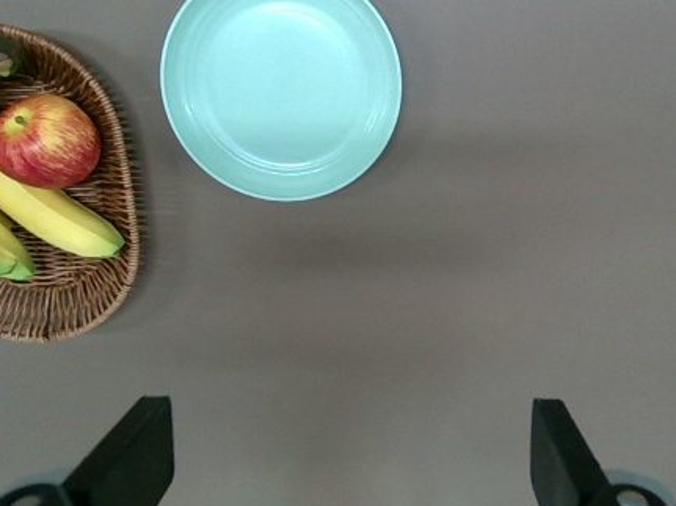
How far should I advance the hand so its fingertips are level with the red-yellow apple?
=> 30.0cm
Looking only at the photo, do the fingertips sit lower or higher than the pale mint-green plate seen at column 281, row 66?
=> lower
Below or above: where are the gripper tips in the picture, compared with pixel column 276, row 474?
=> above
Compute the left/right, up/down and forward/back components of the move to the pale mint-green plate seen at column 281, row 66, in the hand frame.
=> left 8.4cm, then up 12.9cm, then forward 36.5cm
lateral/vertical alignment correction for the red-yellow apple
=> left 25.4cm, then up 6.6cm
